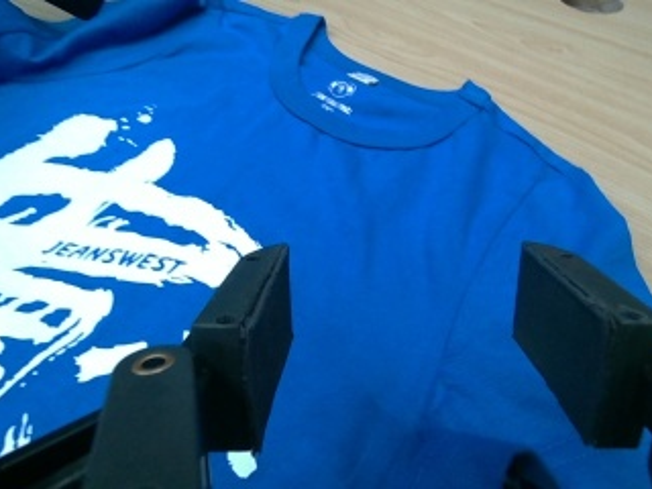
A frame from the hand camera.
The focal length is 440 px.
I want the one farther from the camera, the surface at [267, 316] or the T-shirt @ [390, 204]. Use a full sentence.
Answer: Seen from the camera, of the surface at [267, 316] and the T-shirt @ [390, 204] the further one is the T-shirt @ [390, 204].
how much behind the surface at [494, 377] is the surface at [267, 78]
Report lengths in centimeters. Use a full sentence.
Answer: The distance from the camera to the surface at [267, 78] exceeds that to the surface at [494, 377] by 11.8 centimetres.
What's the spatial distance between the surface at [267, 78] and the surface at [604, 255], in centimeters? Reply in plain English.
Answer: Straight-line distance, the surface at [267, 78] to the surface at [604, 255]: 19.9 centimetres.
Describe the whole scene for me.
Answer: A blue T-shirt with a white brush-stroke style print reading JEANSWEST is spread out on a light wood-grain surface. Its round collar is near the top of the view, with a small white label print inside the neck. Two black gripper fingers reach in from the lower part of the frame, over the shirt.
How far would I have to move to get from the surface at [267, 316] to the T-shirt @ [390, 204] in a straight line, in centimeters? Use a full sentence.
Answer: The surface at [267, 316] and the T-shirt @ [390, 204] sit about 12.3 centimetres from each other.
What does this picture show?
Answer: A black two-finger gripper over a blue T-shirt with a white print, laid on a light wooden surface.
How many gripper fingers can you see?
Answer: Two gripper fingers are visible.
